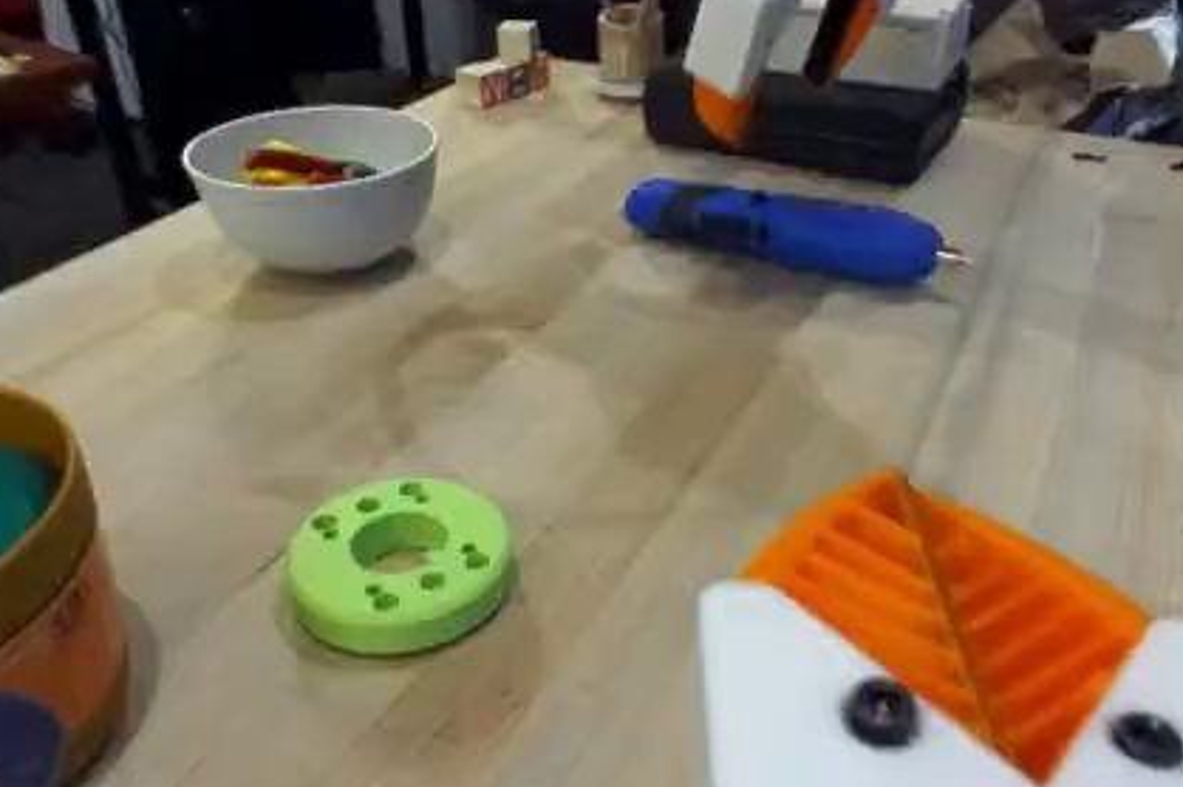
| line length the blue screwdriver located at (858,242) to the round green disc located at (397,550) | 0.34 meters |
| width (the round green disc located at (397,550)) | 0.08 meters |
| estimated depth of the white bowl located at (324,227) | 0.59 meters |
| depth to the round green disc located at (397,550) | 0.43 meters |
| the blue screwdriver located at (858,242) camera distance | 0.62 meters |
